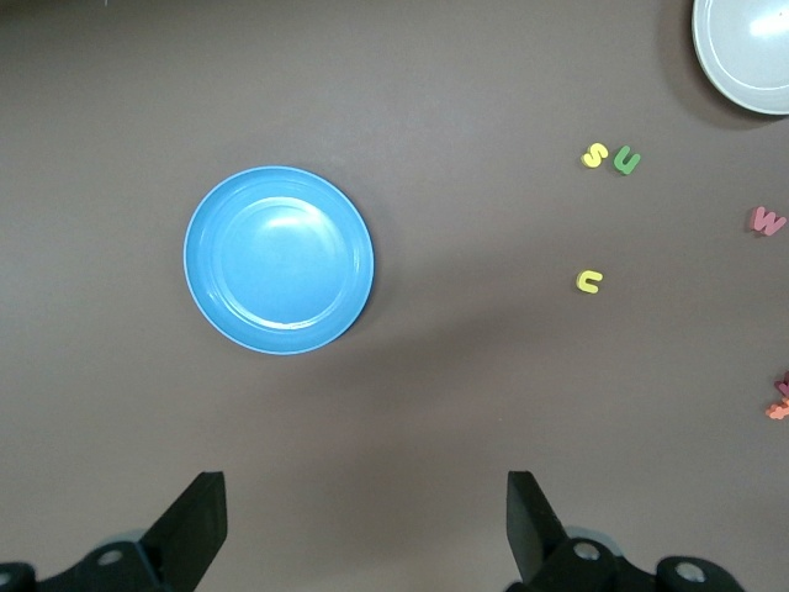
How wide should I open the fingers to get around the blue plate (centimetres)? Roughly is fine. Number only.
20
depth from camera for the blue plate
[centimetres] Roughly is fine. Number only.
51
